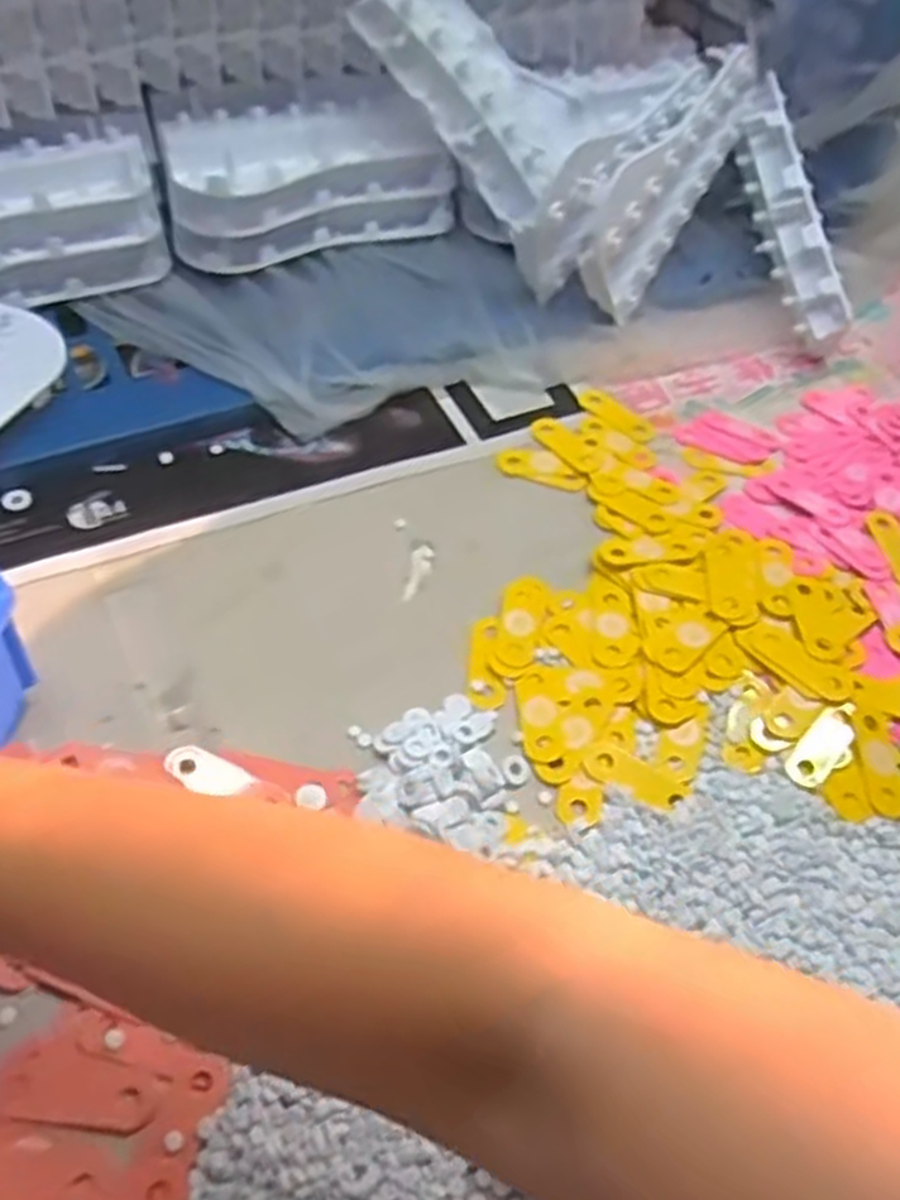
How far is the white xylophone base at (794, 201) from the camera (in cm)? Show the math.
Edges: (750, 92), (831, 349)
Physical span ≈ 21.4 cm
Span in the image = √((831 - 750)² + (349 - 92)²) = 269 px
Focal length ≈ 960 px
Depth = focal length · physical span / span in the image = 960 · 21.4 / 269 = 76.4 cm
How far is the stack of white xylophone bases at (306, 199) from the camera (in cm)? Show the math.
Edges: (167, 199), (452, 163)
Physical span ≈ 22.4 cm
Span in the image = √((452 - 167)² + (199 - 163)²) = 287 px
Depth = focal length · physical span / span in the image = 960 · 22.4 / 287 = 74.9 cm
